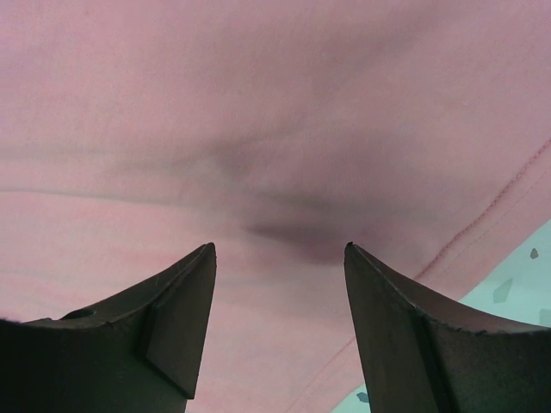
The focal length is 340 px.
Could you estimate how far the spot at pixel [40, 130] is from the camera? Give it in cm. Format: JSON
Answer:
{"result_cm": 16.8}
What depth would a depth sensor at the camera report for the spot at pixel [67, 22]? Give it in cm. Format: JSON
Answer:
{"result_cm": 14.1}
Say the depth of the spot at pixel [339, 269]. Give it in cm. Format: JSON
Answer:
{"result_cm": 17.0}
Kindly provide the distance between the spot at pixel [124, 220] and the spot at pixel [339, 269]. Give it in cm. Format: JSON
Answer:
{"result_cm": 11.8}
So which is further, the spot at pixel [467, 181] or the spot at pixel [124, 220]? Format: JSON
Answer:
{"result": "spot at pixel [124, 220]"}
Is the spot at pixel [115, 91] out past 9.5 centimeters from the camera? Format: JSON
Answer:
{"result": true}
